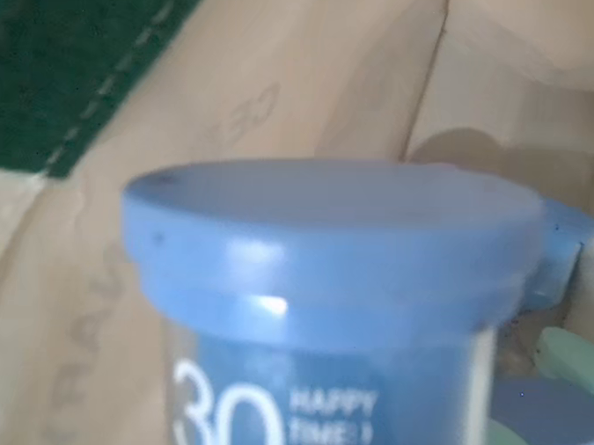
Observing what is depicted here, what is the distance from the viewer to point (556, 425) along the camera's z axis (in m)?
0.17

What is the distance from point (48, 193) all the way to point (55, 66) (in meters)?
0.02

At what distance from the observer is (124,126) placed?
3.81 inches

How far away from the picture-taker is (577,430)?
17.0 cm

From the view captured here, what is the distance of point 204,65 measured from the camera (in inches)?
4.06

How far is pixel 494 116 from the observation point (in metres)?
0.27

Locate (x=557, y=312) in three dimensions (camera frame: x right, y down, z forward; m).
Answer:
(0.110, 0.036, 0.244)

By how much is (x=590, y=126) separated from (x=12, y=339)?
238 millimetres

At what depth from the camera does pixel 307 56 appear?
0.442 feet

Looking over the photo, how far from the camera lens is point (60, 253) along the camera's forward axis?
3.81 inches

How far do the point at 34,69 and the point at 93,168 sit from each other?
0.03 meters

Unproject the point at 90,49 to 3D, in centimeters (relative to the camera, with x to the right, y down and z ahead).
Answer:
(-2.5, -2.0, 7.5)

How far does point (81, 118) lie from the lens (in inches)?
3.15
